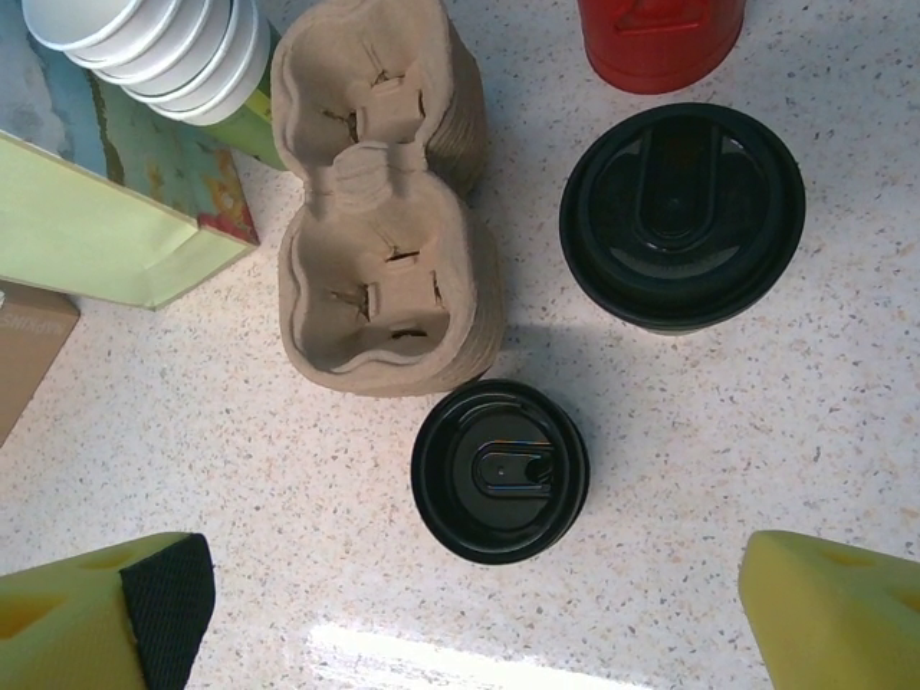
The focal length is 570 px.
**Of the two upright gridlines in a rule-of-thirds overlay, which one, right or left, is closer to the takeout coffee?**
right

**In standard image pixel coordinates, would the check x(the takeout coffee) < x(the brown cup carrier) pass?**
no

**If you push the brown cup carrier sideways from its right side, as seen from the camera, does it move away from the gripper or toward the gripper?**
away from the gripper

**If the brown cup carrier and the takeout coffee swapped places, would the brown cup carrier look smaller to the camera afterward?**
no

**If a depth cutoff kept only the closer of the brown cup carrier and the takeout coffee, would the brown cup carrier be kept?**
no

